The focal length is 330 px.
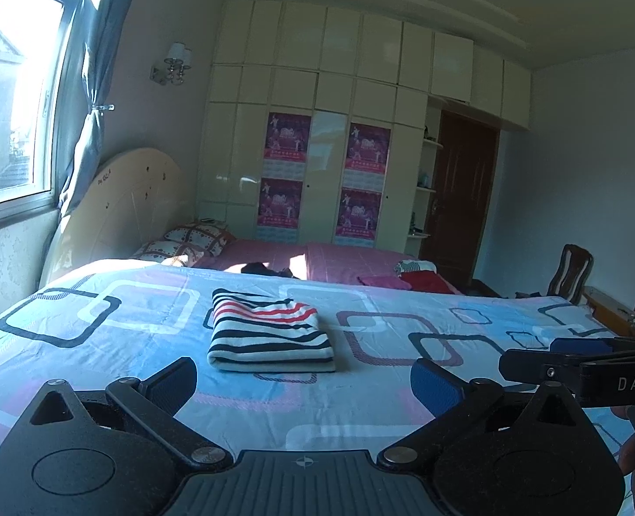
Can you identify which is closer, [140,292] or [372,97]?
[140,292]

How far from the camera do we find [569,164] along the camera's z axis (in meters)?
2.409

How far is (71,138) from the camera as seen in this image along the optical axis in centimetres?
101.0

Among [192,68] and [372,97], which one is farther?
[372,97]

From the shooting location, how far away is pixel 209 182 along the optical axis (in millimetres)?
2977

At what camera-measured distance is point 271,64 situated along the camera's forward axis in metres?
2.682

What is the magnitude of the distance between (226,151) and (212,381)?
276.6cm

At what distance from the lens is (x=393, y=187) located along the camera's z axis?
10.249ft

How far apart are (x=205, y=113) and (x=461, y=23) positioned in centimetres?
271.4

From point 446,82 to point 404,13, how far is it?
83.0cm

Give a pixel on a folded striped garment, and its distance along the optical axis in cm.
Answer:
[270,334], 65.8 cm

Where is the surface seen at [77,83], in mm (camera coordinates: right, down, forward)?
(-984, -762, 939)

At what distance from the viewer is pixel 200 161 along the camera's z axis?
290.9 centimetres

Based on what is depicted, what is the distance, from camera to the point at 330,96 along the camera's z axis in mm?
2820

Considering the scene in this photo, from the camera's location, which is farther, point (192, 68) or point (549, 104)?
point (549, 104)

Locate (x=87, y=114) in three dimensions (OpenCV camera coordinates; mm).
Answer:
(-958, -634, 1031)

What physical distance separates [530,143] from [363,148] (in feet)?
6.572

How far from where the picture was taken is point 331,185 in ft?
10.122

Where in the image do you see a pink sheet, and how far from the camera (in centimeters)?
[349, 262], 223.7 centimeters

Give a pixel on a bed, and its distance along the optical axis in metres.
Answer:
(86,373), 0.445 metres
